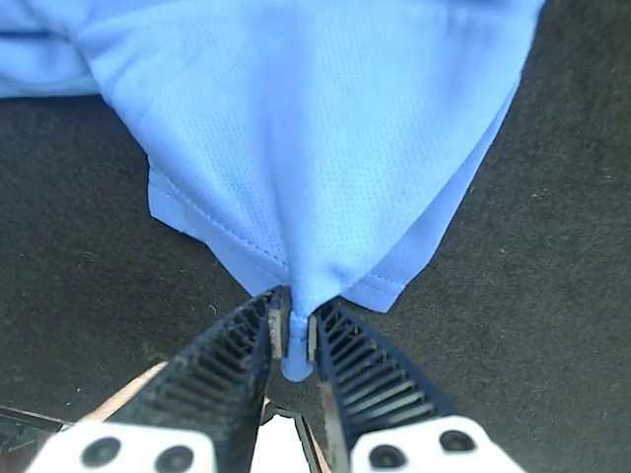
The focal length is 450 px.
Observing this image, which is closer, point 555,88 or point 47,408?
point 555,88

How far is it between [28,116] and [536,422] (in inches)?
10.64

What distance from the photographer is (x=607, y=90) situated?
0.17m

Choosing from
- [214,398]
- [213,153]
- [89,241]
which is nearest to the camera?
[214,398]

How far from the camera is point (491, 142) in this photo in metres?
0.18

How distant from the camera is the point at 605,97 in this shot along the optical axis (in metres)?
0.17

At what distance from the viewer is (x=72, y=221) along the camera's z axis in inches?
7.49

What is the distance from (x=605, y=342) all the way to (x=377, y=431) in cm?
17.9

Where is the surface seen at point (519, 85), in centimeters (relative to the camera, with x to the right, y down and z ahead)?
(7.8, -5.3, 16.8)

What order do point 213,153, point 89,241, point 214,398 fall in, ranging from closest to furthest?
point 214,398 → point 213,153 → point 89,241

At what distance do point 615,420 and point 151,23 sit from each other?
276mm

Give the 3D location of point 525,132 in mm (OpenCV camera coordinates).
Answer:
(83, -37, 174)

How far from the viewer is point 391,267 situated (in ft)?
0.56

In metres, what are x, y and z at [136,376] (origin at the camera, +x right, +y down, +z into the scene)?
(-0.086, 0.074, 0.224)

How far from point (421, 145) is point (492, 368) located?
0.418 ft

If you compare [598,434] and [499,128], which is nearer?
[499,128]

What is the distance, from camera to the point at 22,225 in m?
0.19

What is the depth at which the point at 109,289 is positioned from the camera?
0.20 meters

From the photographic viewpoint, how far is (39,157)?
0.599 ft

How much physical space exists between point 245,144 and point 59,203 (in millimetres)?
94

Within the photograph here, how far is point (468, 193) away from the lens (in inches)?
7.21

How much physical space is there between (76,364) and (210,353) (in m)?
0.16
